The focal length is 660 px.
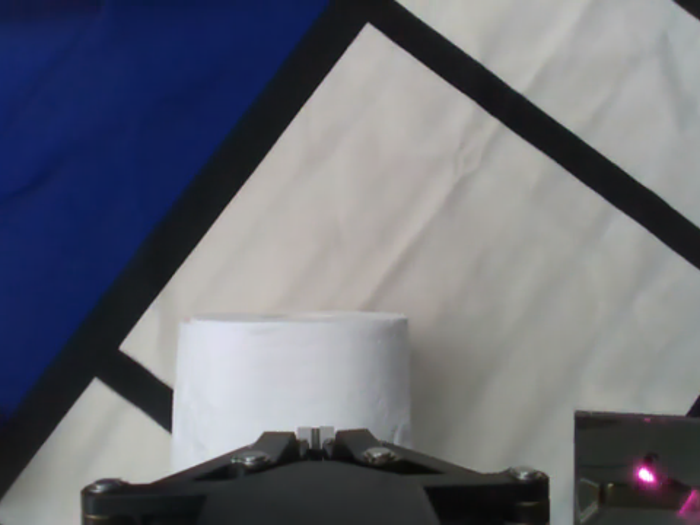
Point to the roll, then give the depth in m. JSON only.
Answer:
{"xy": [292, 382], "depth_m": 0.282}

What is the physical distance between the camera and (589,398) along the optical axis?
0.399m

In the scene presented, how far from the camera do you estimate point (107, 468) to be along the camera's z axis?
37.6cm

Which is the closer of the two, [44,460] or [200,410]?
[200,410]

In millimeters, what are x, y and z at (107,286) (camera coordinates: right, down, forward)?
(-141, 14, 379)

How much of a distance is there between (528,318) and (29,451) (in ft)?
0.982

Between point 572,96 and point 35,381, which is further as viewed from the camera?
point 572,96

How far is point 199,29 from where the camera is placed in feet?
1.270

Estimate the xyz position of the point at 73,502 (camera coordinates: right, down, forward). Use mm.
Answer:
(-158, 137, 374)

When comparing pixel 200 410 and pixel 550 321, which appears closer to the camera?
pixel 200 410

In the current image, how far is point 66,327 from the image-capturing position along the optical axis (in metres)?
0.376

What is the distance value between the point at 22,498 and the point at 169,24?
286 mm

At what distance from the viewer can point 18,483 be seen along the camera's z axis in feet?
1.218

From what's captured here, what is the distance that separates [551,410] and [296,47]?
0.264 meters

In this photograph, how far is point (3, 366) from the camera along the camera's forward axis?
0.373 meters

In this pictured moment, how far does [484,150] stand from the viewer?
399 mm

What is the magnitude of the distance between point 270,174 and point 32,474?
0.219m

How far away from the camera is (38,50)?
0.379 m
